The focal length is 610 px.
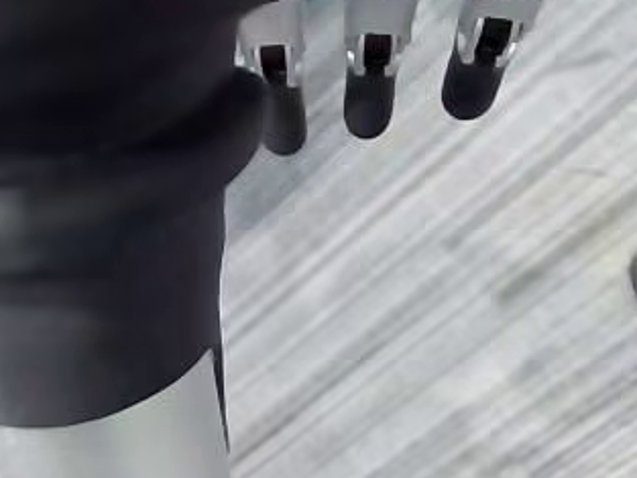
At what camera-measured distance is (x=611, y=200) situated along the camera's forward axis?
0.55 m

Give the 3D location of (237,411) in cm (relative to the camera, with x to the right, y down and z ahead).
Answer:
(-8.8, 18.7, 67.9)

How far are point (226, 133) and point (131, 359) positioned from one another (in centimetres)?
2.5

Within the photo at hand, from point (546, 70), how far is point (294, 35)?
490 millimetres

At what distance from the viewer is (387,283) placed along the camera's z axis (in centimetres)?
62.2

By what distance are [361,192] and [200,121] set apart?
1.913ft

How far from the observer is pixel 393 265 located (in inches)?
24.42

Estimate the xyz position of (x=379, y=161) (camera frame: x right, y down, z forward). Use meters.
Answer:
(0.063, -0.081, 0.632)

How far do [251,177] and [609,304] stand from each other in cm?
38.7

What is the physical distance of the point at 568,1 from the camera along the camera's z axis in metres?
0.57

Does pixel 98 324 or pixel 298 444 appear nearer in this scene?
pixel 98 324

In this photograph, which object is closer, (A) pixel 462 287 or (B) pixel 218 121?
(B) pixel 218 121

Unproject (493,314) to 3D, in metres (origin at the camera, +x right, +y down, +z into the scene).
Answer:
(0.166, 0.071, 0.580)

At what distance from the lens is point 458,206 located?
23.53 inches

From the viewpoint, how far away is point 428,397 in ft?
1.97

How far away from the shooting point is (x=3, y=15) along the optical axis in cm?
4.3

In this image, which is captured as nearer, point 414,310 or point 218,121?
point 218,121

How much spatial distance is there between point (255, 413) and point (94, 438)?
2.068ft

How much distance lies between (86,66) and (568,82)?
1.941 feet

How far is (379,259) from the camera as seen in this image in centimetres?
62.6

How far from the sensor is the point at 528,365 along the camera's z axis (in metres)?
0.57
